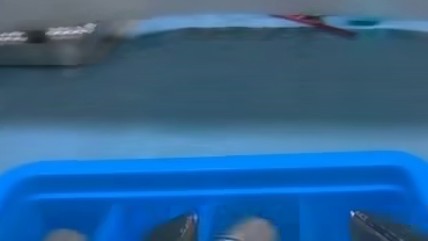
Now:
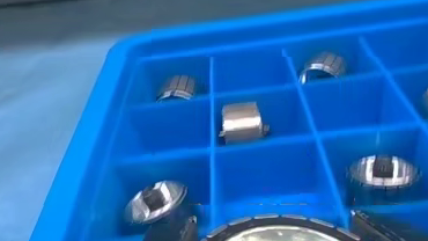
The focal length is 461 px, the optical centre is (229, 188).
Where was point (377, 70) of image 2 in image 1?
out of view
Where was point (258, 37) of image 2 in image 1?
[173, 189]
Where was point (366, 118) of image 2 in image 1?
out of view
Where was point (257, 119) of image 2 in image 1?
out of view
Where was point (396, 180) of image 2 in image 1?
out of view
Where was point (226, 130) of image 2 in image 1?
out of view
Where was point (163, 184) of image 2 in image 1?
out of view
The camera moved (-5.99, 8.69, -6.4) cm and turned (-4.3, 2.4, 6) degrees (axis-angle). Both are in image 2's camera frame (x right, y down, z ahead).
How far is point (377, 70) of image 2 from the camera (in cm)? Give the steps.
In image 1: out of view, so can't triangulate
Estimated depth ≈ 27.1 cm
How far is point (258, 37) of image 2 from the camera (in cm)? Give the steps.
In image 1: (173, 189)
Lens distortion: small
Without the rotation = (173, 189) rotated by (4.3, -2.4, -6) degrees = (152, 161)
Shift in y = 161 − 37 = 124 px
Pixels from centre = 161 − 188 = -27 px
Depth = (focal length × move down − pixels from centre × move ahead) / shift = (461 × 8.69 − (-27) × (-6.4)) / 124 = (4006.09 − 172.8) / 124 = 3833.29 / 124 = 30.9 cm
